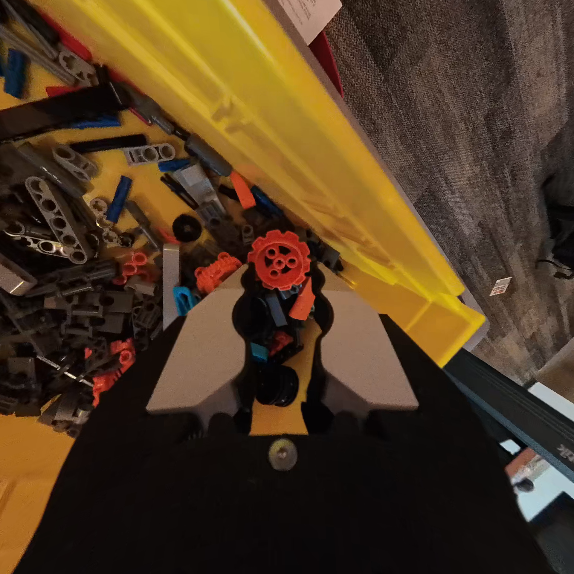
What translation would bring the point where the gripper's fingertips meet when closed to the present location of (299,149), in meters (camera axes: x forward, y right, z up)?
(-0.082, 0.005, 0.028)

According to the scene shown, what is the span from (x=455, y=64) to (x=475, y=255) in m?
1.018

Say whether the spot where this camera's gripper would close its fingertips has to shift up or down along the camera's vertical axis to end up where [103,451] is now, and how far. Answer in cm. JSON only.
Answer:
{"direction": "down", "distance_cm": 5.0}

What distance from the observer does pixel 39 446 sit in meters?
0.134

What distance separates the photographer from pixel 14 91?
0.313 feet

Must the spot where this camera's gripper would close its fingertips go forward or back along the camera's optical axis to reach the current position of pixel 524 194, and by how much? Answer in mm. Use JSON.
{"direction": "forward", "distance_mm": 1256}

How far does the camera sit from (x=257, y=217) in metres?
0.151

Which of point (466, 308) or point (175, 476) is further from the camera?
point (466, 308)

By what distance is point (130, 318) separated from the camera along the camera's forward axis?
148 mm

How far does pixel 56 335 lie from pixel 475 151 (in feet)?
5.136

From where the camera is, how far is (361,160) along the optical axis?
2.44 inches

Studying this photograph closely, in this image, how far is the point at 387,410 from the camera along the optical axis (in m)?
0.062

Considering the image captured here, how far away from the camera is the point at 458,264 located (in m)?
1.457

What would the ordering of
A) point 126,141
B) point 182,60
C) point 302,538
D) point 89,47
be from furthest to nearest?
point 126,141 → point 89,47 → point 182,60 → point 302,538

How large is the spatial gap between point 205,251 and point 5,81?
99 mm

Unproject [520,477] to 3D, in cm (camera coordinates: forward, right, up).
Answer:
(101.3, 98.4, -80.1)

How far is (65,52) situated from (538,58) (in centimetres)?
173.9

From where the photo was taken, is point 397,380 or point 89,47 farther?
point 89,47

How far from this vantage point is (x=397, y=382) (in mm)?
69

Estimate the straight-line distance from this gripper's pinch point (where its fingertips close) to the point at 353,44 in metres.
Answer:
0.972

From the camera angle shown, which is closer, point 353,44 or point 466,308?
point 466,308

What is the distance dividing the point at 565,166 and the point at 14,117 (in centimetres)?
231.3

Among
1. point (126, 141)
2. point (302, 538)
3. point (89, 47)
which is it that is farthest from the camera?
point (126, 141)

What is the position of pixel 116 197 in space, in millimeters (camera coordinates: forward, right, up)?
(121, -85, 45)

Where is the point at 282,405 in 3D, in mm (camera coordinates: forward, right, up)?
(184, -3, -91)

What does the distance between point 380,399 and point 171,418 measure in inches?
2.15

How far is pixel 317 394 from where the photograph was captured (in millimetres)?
77
